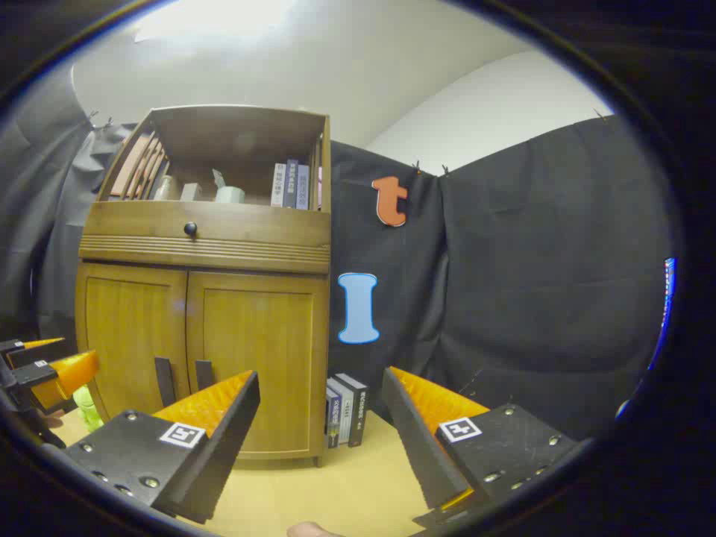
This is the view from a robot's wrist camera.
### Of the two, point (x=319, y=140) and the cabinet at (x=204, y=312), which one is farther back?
point (x=319, y=140)

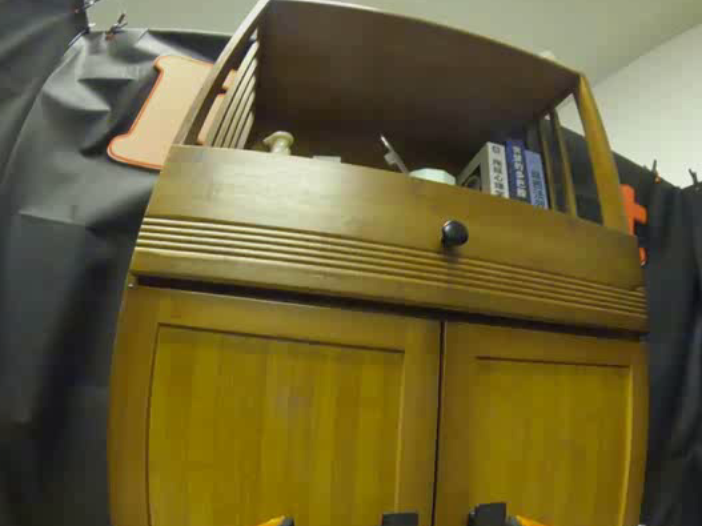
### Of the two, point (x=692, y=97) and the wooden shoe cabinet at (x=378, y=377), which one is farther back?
point (x=692, y=97)

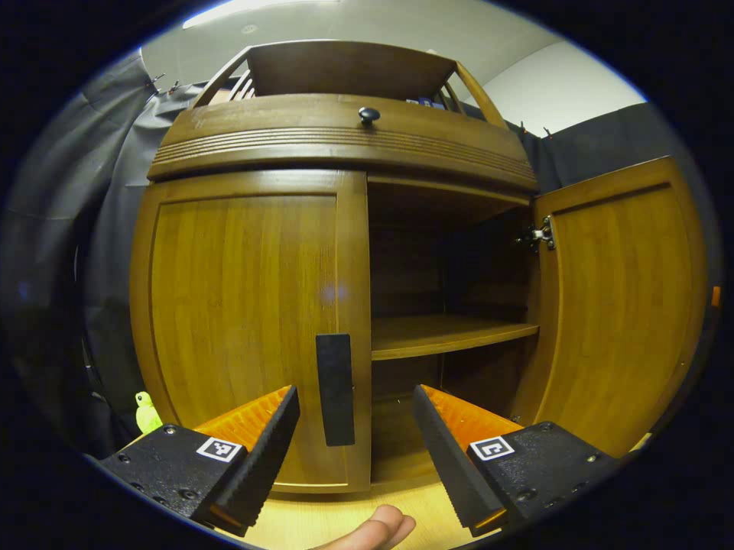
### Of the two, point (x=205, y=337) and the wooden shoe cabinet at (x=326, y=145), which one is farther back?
wooden shoe cabinet at (x=326, y=145)

